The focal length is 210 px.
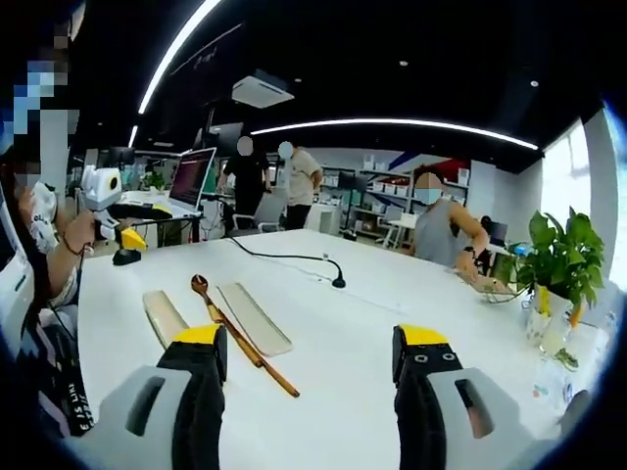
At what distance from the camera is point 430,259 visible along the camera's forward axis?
37.67 inches

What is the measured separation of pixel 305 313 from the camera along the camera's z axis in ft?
1.27

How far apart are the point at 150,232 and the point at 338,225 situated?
3468mm

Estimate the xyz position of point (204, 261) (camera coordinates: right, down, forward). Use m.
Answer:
(-0.314, 0.079, 0.543)

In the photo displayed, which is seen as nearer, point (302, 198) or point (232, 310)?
point (232, 310)

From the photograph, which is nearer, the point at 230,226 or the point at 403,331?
the point at 403,331

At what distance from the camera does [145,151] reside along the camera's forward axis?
3.69 metres

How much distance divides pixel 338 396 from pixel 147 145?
20.169 ft

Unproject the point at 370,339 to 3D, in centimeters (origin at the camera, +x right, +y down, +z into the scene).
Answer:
(10.5, 18.6, 32.4)

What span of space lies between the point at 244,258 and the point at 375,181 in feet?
15.59

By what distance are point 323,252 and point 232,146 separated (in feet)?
4.74

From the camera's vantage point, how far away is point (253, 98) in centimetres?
277.3

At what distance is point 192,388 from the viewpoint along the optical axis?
0.162ft

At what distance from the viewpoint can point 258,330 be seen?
312 mm

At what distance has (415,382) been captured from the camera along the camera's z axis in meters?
0.06

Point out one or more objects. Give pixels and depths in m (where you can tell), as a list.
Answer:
- small microphone (336, 281): 0.526 m
- potted plant (556, 257)
- spoon (240, 333): 0.291 m

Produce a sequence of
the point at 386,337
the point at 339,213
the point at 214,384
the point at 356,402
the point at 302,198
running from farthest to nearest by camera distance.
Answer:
the point at 339,213 > the point at 302,198 > the point at 386,337 > the point at 356,402 > the point at 214,384

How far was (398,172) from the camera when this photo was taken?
176.61 inches
